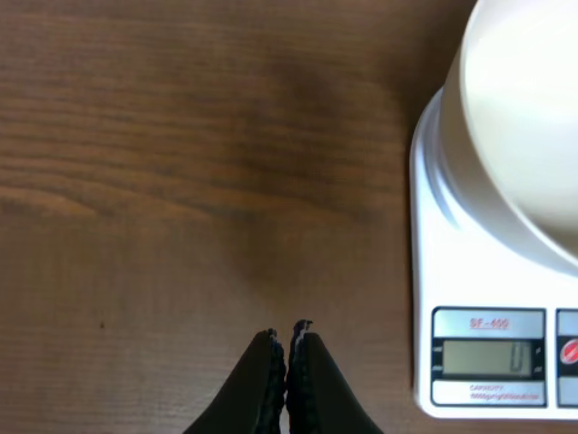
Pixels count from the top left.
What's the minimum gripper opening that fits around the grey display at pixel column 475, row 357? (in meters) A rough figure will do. 0.02 meters
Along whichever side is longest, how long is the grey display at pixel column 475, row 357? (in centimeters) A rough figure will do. 5 centimeters
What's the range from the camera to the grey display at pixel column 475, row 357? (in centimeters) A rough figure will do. 22 centimeters
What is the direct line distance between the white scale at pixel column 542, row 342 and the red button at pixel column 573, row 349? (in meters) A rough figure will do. 0.02 meters
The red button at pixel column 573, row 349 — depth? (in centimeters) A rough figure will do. 22 centimeters
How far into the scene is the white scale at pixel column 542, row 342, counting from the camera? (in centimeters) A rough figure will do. 22 centimeters
